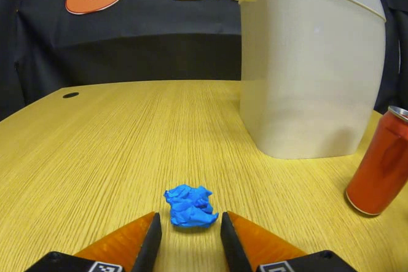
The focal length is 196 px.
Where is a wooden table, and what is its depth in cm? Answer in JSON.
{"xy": [79, 146], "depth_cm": 24.2}
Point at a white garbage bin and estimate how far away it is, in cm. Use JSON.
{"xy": [310, 61], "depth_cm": 15.9}
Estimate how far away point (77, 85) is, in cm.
60.4
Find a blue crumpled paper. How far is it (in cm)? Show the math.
Position in the image: (190, 206)
Edge pixels: (169, 212), (209, 202)
Size in the image = √((209 - 169)² + (212 - 202)²) = 41 px
Actual size ≈ 3.0 cm
Depth = focal length × actual size / size in the image = 196 × 3.0 / 41 = 14.3 cm
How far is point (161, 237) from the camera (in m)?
0.130
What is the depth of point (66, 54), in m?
0.536
